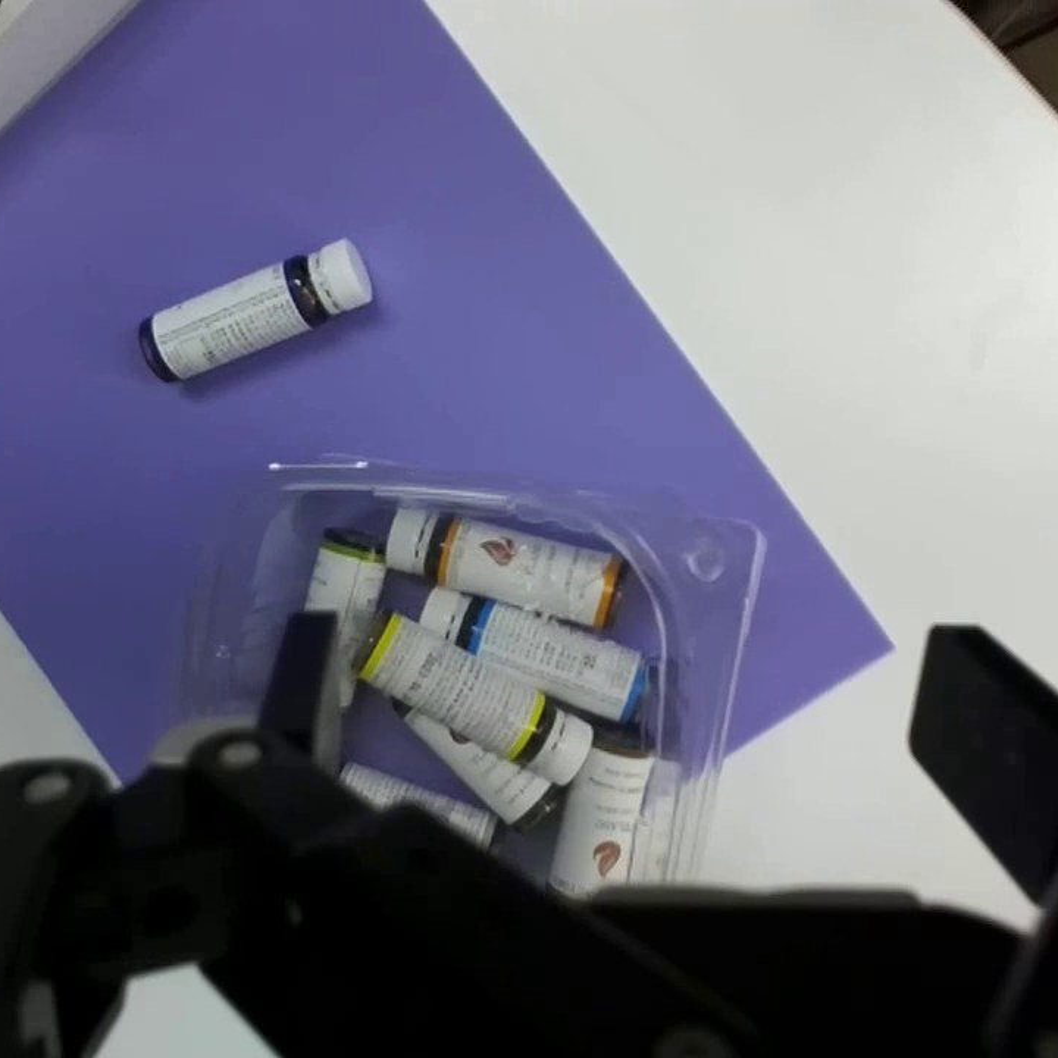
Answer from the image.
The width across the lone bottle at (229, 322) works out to 2.4 centimeters.
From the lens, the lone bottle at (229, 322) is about 35.4 centimeters away.
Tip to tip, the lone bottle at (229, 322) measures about 8.0 centimeters.
